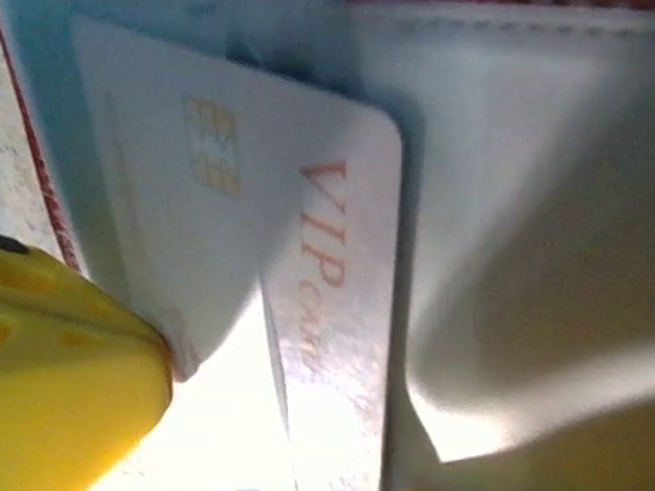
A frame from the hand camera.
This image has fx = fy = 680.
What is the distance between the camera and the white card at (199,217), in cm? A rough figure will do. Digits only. 10
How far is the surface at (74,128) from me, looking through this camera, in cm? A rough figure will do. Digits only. 11
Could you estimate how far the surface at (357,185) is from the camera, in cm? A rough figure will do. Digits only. 8
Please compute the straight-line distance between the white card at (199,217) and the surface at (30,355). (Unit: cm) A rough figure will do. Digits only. 3
